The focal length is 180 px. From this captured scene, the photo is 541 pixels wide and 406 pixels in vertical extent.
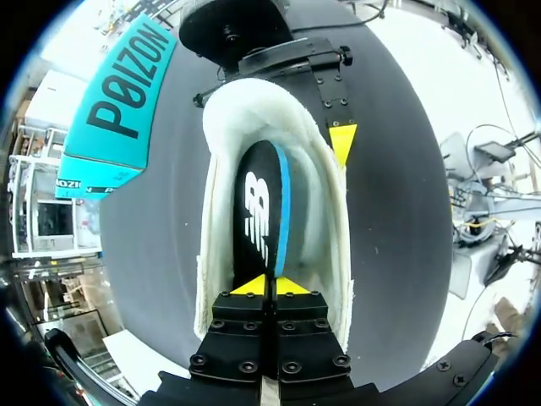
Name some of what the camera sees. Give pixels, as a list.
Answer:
- dark insole [258, 203]

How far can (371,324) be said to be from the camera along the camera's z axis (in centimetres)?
13.6

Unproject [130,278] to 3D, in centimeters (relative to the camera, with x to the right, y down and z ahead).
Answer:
(-28.7, 14.5, 26.0)

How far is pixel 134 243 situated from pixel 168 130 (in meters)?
0.204

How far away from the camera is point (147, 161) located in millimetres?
242

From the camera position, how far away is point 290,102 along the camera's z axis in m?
0.061

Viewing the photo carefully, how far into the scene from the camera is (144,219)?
23.8 centimetres

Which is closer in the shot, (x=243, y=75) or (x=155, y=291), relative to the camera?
(x=243, y=75)

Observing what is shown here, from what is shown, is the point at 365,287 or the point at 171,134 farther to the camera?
the point at 171,134

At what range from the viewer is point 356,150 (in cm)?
14.9

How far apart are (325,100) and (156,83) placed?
0.349 m

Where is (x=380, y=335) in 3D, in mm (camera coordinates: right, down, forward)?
(121, 140, 130)

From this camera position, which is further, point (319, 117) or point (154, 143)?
point (154, 143)

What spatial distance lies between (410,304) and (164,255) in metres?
0.317

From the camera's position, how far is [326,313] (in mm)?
73

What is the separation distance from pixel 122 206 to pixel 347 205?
1.260 feet

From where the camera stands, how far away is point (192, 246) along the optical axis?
201 mm

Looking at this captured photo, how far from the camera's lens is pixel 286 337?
2.40 inches
